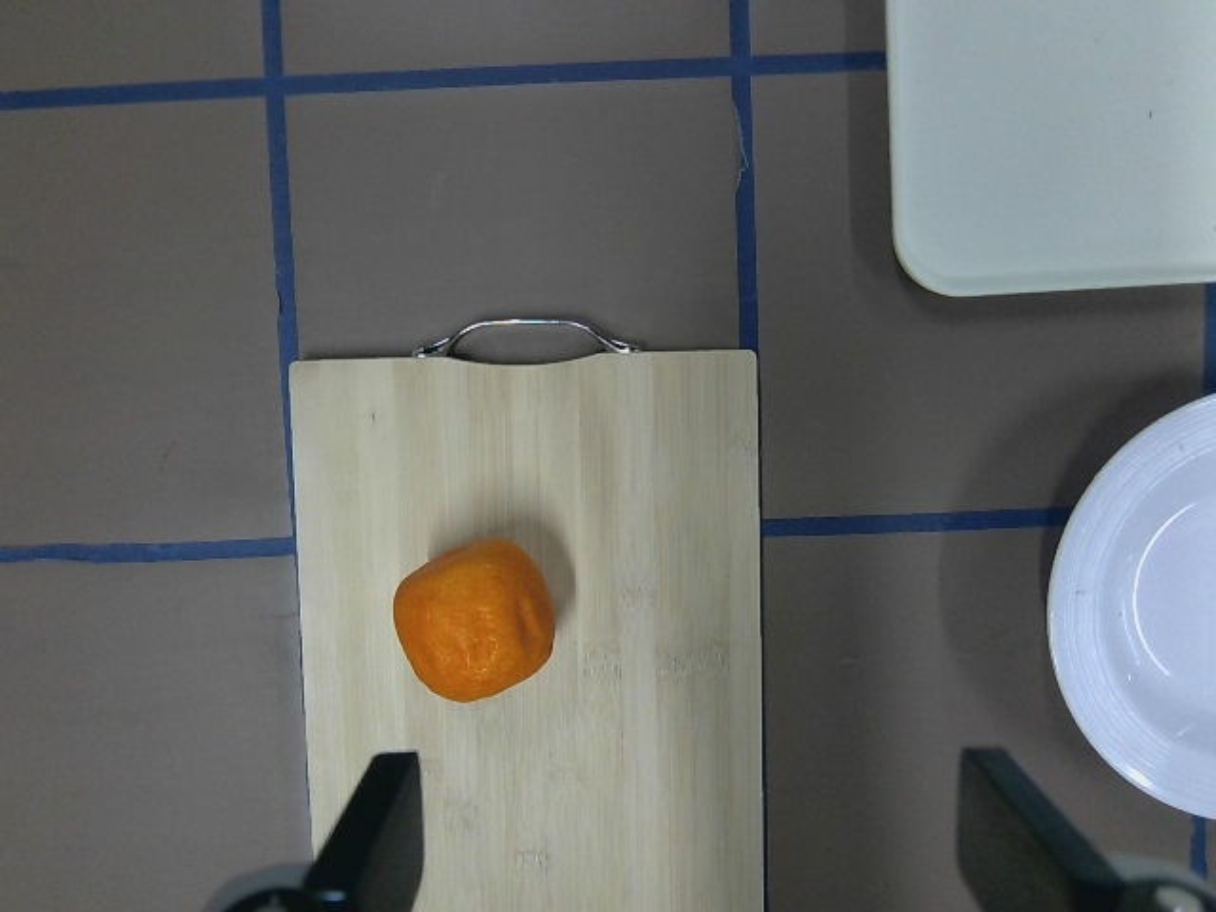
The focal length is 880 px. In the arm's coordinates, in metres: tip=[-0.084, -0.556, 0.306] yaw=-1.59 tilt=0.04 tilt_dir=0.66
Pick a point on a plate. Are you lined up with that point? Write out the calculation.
Plate: at (1133, 574)
Where the gripper would land: (651, 527)
Offset right in the picture ≈ 0.246 m
Offset up in the picture ≈ -0.026 m
Picture right, in the arm's axes = (cos(yaw), sin(yaw)) = (cos(-1.59), sin(-1.59)) = (-0.019, -1.000)
Picture up, in the arm's axes = (-sin(yaw), cos(yaw)) = (1.000, -0.019)
Move = offset right * picture right + offset up * picture up = 0.246 * (-0.019, -1.000) + (-0.026) * (1.000, -0.019) = (-0.031, -0.246) m
Goal = tip + move = (-0.084, -0.556) + (-0.031, -0.246) = (-0.115, -0.802) m
Length of the move = sqrt((-0.031)^2 + (-0.246)^2) = 0.248 m
Lined up (within 0.02 m)? 0.248 >= 0.02, so no
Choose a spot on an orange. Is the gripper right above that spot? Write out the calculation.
Orange: at (475, 608)
Where the gripper would land: (651, 527)
Offset right in the picture ≈ -0.081 m
Offset up in the picture ≈ -0.027 m
Picture right, in the arm's axes = (cos(yaw), sin(yaw)) = (cos(-1.59), sin(-1.59)) = (-0.019, -1.000)
Picture up, in the arm's axes = (-sin(yaw), cos(yaw)) = (1.000, -0.019)
Move = offset right * picture right + offset up * picture up = -0.081 * (-0.019, -1.000) + (-0.027) * (1.000, -0.019) = (-0.025, 0.082) m
Goal = tip + move = (-0.084, -0.556) + (-0.025, 0.082) = (-0.109, -0.474) m
Length of the move = sqrt((-0.025)^2 + 0.082^2) = 0.086 m
Lined up (within 0.02 m)? 0.086 >= 0.02, so no
